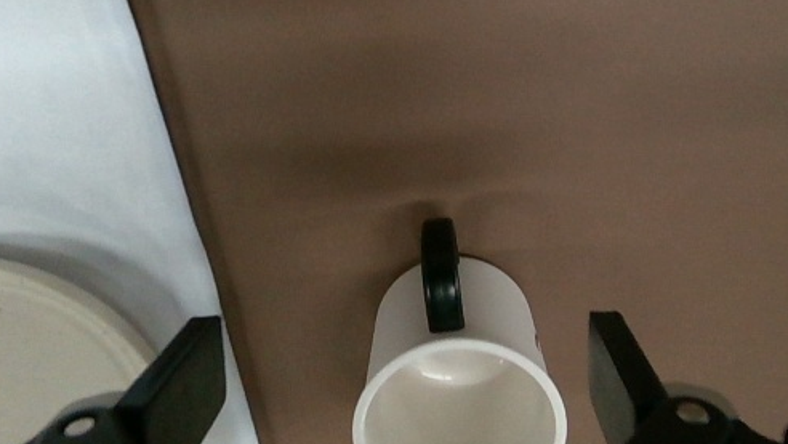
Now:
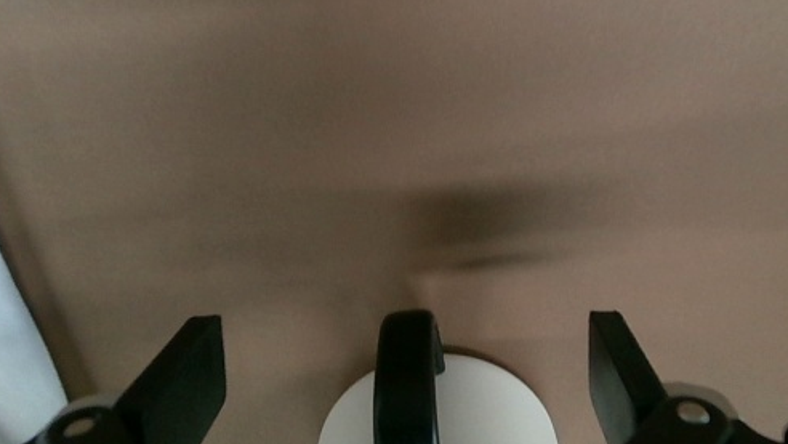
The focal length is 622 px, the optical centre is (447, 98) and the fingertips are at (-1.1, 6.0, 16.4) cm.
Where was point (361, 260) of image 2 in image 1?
[407, 191]
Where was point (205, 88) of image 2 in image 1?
[309, 73]
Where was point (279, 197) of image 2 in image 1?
[354, 146]
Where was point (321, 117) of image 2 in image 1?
[383, 93]
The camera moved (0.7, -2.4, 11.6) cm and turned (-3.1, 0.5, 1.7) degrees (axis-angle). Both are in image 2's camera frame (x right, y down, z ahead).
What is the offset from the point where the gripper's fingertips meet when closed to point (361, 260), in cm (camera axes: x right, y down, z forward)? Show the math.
Match in image 1: (407, 191)
Lens distortion: small
Without the rotation = (407, 191) rotated by (3.1, -0.5, -1.7) degrees = (404, 158)
Disparity in y = 158 − 260 = -102 px
Pixels from centre = 158 − 98 = 60 px
Depth = (focal length × move down − pixels from centre × move ahead) ÷ disparity = (622 × (-2.4) − 60 × 11.6) ÷ (-102) = (-1492.8 − 696) ÷ (-102) = -2188.8 ÷ (-102) = 21.5 cm
Right of the camera = (x − centre x) × depth ÷ focal length = (361 − 447) × 21.5 ÷ 622 = -3.0 cm
Down from the camera = (y − centre y) × depth ÷ focal length = (260 − 98) × 21.5 ÷ 622 = 5.6 cm
From the fingertips = (right, down, depth) − fingertips = (-3.0, 5.6, 21.5) − (-1.1, 6.0, 16.4) = (-1.9, -0.4, 5.1) cm
Between the fingers? no
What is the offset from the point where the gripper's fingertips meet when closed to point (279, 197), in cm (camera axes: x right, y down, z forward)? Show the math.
Match in image 1: (354, 146)
Lens distortion: small
Without the rotation = (354, 146) rotated by (3.1, -0.5, -1.7) degrees = (350, 115)
Disparity in y = 115 − 197 = -82 px
Pixels from centre = 115 − 98 = 17 px
Depth = (focal length × move down − pixels from centre × move ahead) ÷ disparity = (622 × (-2.4) − 17 × 11.6) ÷ (-82) = (-1492.8 − 197.2) ÷ (-82) = -1690 ÷ (-82) = 20.6 cm
Right of the camera = (x − centre x) × depth ÷ focal length = (279 − 447) × 20.6 ÷ 622 = -5.6 cm
Down from the camera = (y − centre y) × depth ÷ focal length = (197 − 98) × 20.6 ÷ 622 = 3.3 cm
From the fingertips = (right, down, depth) − fingertips = (-5.6, 3.3, 20.6) − (-1.1, 6.0, 16.4) = (-4.5, -2.7, 4.2) cm
Between the fingers? no
